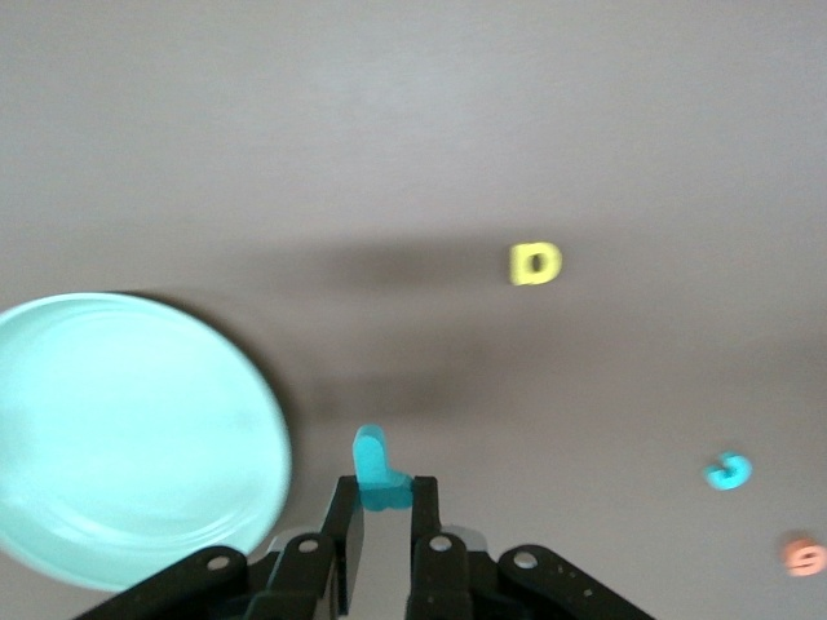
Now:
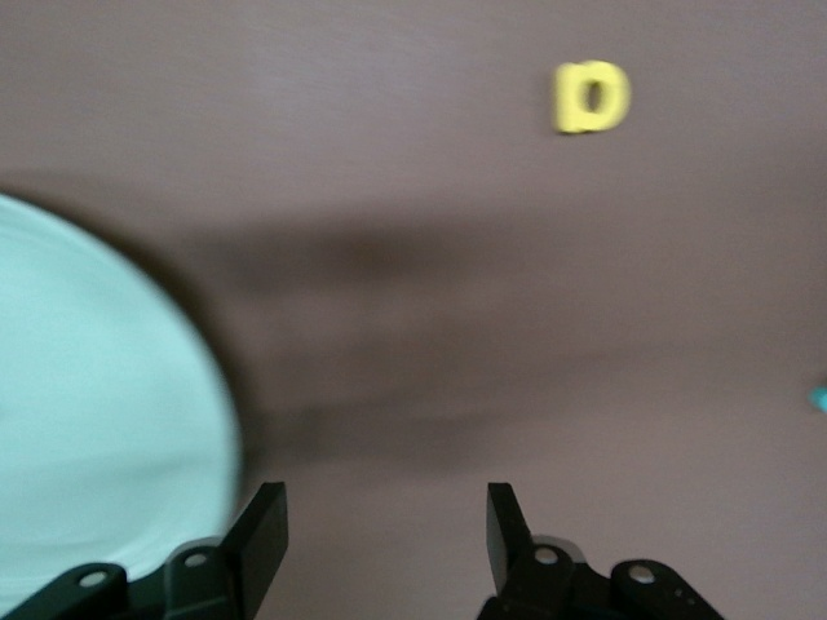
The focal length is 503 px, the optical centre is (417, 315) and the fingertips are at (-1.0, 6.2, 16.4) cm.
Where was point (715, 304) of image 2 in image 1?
[625, 397]
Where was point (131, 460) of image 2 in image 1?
[218, 461]
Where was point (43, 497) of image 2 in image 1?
[161, 482]
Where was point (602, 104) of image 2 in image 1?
[541, 269]
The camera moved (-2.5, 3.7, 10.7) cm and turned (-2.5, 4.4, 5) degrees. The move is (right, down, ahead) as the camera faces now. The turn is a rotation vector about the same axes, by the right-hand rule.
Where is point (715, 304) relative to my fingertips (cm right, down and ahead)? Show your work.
Same point in image 1: (625, 397)
Lens distortion: small
Without the rotation = (625, 397) rotated by (2.5, -4.4, -5) degrees = (585, 357)
Parallax in x = 585 - 715 = -130 px
Pixels from centre = 585 - 417 = 168 px
Depth = (focal length × move right - pixels from centre × move ahead) / parallax = (503 × (-2.5) - 168 × 10.7) / (-130) = (-1257.5 - 1797.6) / (-130) = -3055.1 / (-130) = 23.5 cm
Right of the camera ≈ 14.1 cm
Down from the camera ≈ -0.5 cm
From the fingertips = (right, down, depth) - fingertips = (14.1, -0.5, 23.5) - (-1.0, 6.2, 16.4) = (15.1, -6.7, 7.1) cm
Between the fingers? no
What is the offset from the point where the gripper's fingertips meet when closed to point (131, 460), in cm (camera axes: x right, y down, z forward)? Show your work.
Same point in image 1: (218, 461)
Lens distortion: small
Without the rotation = (218, 461) rotated by (2.5, -4.4, -5) degrees = (188, 461)
Parallax in x = 188 - 131 = 57 px
Pixels from centre = 188 - 417 = -229 px
Depth = (focal length × move right - pixels from centre × move ahead) / parallax = (503 × (-2.5) - (-229) × 10.7) / 57 = (-1257.5 - (-2450.3)) / 57 = 1192.8 / 57 = 20.9 cm
Right of the camera = (x - centre x) × depth / focal length = (131 - 417) × 20.9 / 503 = -11.9 cm
Down from the camera = (y - centre y) × depth / focal length = (460 - 315) × 20.9 / 503 = 6.0 cm
From the fingertips = (right, down, depth) - fingertips = (-11.9, 6.0, 20.9) - (-1.0, 6.2, 16.4) = (-10.9, -0.2, 4.5) cm
Between the fingers? no
